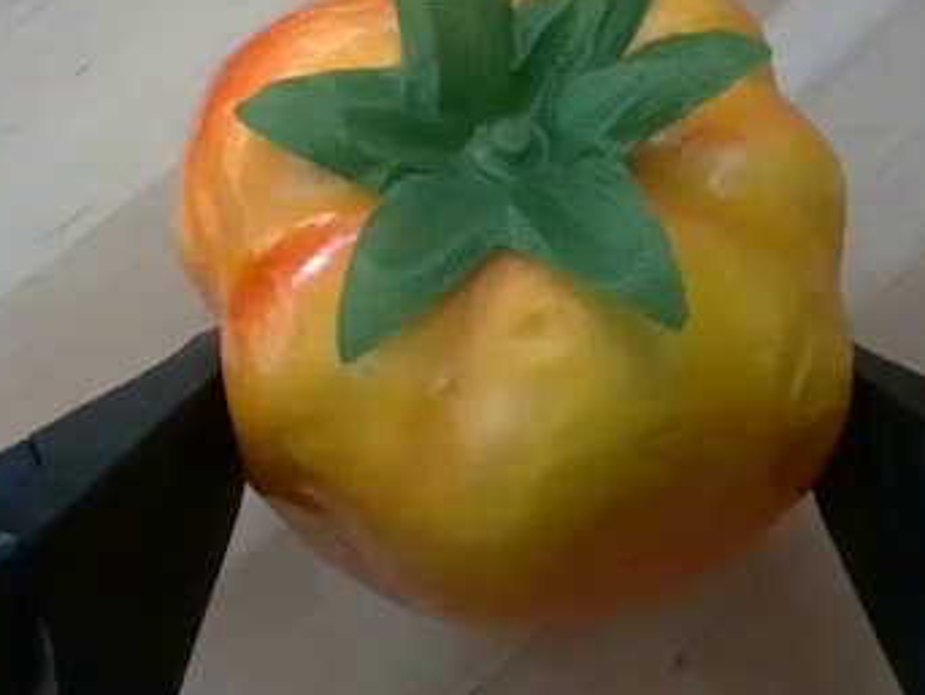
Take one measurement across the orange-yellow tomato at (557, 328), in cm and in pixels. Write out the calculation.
Physical size: about 6.9 cm
Endpoints: (179, 221), (845, 410)
Size in pixels = sqrt((845 - 179)^2 + (410 - 221)^2) = 692 px
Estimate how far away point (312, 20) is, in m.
0.092
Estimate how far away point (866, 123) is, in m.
0.146
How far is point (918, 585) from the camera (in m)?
0.081
